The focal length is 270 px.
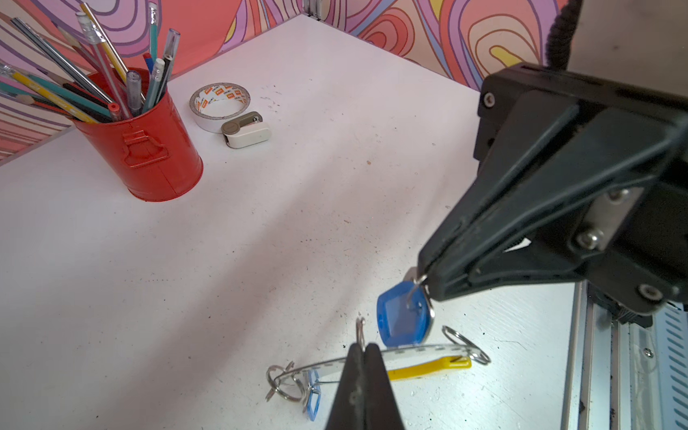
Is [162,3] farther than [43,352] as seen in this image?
Yes

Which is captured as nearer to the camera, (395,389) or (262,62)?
(395,389)

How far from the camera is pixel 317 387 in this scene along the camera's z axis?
26.8 centimetres

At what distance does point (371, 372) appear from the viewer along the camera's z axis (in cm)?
7.9

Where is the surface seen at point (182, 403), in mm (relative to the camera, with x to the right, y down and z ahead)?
(-143, 157, 259)

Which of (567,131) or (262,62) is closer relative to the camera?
(567,131)

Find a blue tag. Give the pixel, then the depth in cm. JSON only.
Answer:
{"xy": [313, 392], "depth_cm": 26.6}

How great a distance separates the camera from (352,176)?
410 mm

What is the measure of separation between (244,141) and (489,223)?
40.1 centimetres

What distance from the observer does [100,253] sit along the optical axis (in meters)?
0.33

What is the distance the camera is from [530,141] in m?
0.09

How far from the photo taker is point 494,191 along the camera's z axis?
8.7cm

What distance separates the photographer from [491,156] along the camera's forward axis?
0.09 meters

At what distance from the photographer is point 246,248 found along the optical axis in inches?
13.42

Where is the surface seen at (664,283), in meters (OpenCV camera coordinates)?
(0.116, 0.023, 0.091)

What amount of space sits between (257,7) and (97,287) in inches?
23.57

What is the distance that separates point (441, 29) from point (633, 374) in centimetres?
64.4

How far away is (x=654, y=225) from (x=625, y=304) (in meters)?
0.03

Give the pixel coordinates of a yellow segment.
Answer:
(430, 365)
